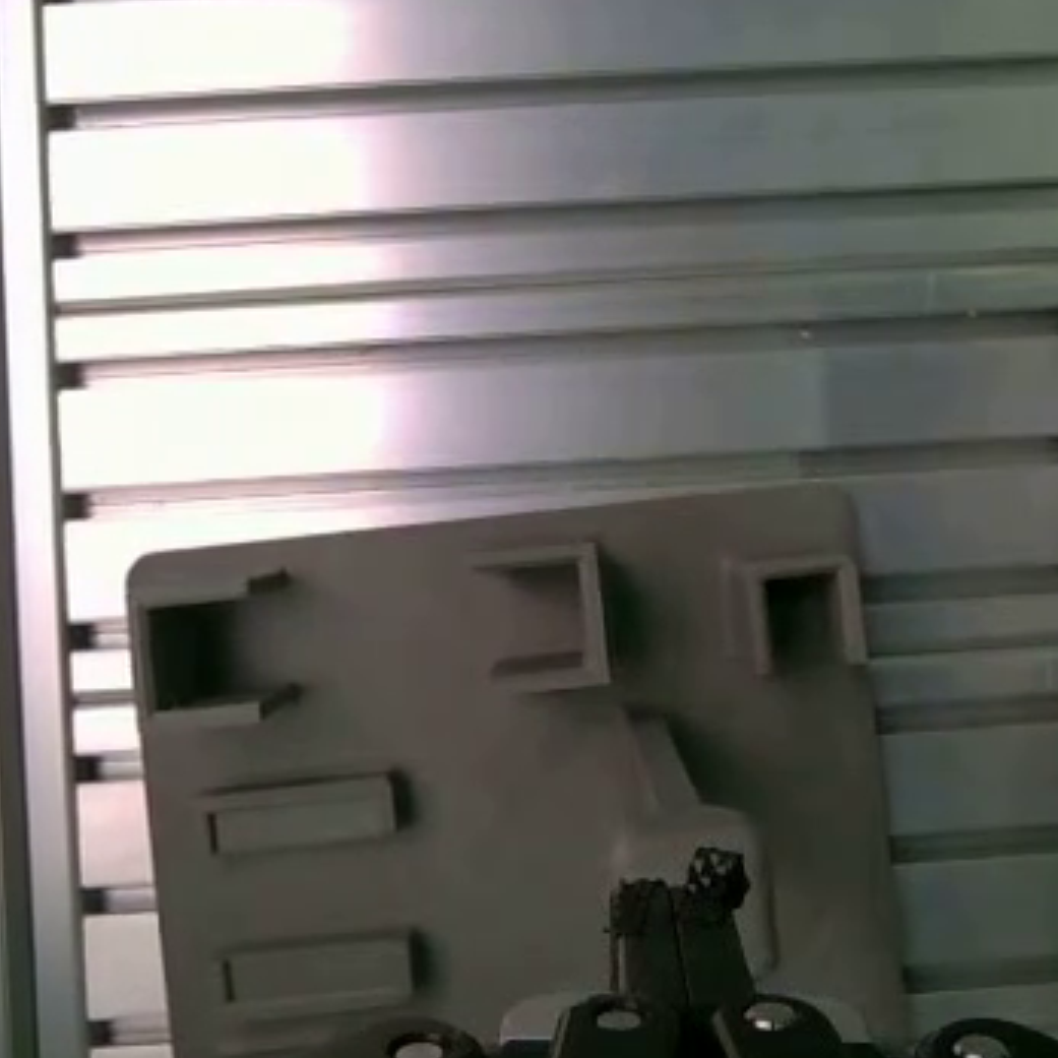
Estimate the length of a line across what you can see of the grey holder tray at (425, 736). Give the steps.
Physical span ≈ 21.6 cm
Opposite edges: (153, 824), (878, 758)
Span in the image = sqrt((878 - 153)^2 + (824 - 758)^2) = 728 px
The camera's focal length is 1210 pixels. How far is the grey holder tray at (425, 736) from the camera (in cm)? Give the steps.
Depth = focal length * physical span / span in the image = 1210 * 21.6 / 728 = 35.9 cm
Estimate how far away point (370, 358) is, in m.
0.370
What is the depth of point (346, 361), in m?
0.370
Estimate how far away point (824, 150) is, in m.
0.372
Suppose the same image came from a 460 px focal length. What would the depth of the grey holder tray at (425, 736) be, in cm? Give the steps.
Depth = focal length * physical span / span in the image = 460 * 21.6 / 728 = 13.6 cm
